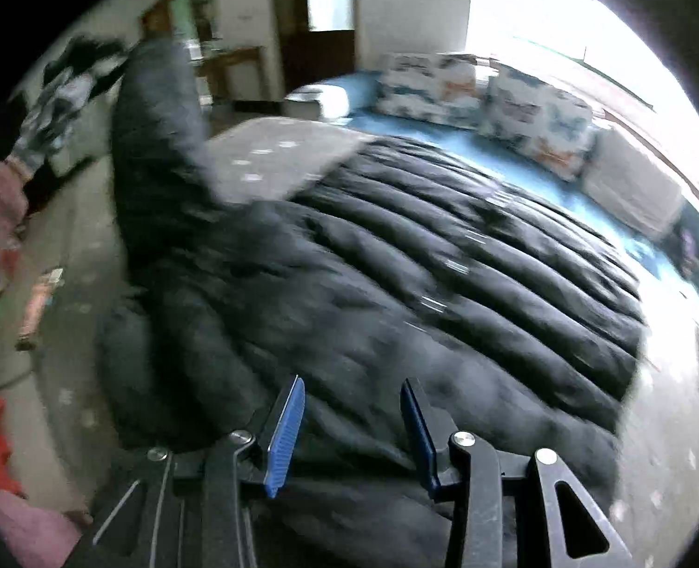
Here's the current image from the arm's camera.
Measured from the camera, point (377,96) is 1662 mm away.
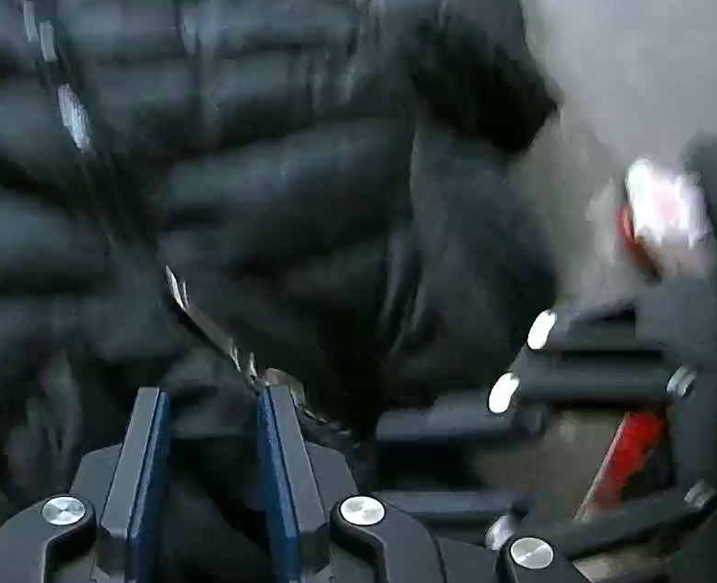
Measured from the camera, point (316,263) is 202 mm away.
